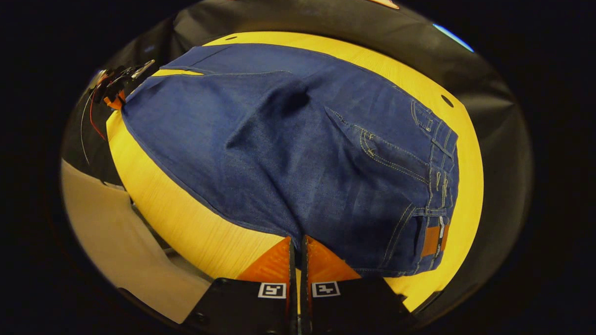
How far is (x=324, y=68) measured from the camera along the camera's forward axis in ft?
0.789

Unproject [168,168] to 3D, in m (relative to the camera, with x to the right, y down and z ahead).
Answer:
(-0.189, -0.001, 0.174)

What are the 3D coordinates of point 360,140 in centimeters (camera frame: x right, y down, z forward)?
(8.1, -4.0, 19.1)

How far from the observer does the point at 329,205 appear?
0.161 meters

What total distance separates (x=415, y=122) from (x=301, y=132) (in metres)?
0.210

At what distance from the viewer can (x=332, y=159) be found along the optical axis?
0.182 m

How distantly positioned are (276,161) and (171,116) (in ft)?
0.766

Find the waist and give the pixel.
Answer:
(437, 185)

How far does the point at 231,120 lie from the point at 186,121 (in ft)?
0.307

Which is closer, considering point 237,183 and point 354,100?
point 237,183

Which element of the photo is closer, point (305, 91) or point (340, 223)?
point (340, 223)

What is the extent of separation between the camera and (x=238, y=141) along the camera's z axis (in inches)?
6.93

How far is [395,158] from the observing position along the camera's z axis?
0.181m

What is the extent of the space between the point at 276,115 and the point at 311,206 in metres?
0.133

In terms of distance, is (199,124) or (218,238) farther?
(199,124)

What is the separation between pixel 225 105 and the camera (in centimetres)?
20.4

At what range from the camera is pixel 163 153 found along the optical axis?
0.179 metres

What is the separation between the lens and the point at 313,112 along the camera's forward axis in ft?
0.699
